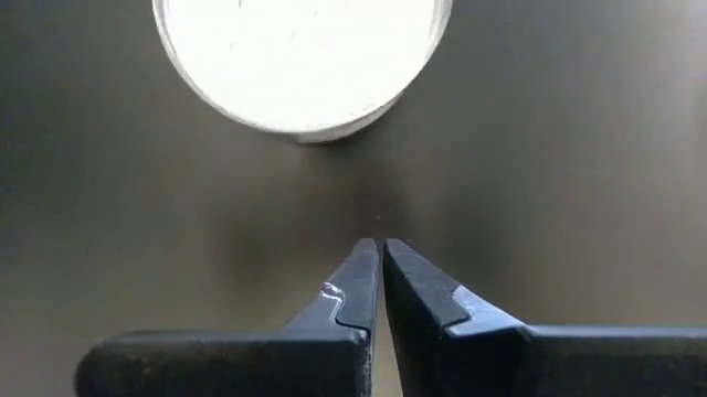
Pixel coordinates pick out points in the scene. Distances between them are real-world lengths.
point (235,64) distance from point (506,216):
110mm.
point (41,268) distance from point (197,291):
62mm.
point (605,21) distance from point (282,320):
171mm.
estimated depth of point (197,291):
140mm.
point (506,216) minus point (235,64) depth:
44mm.
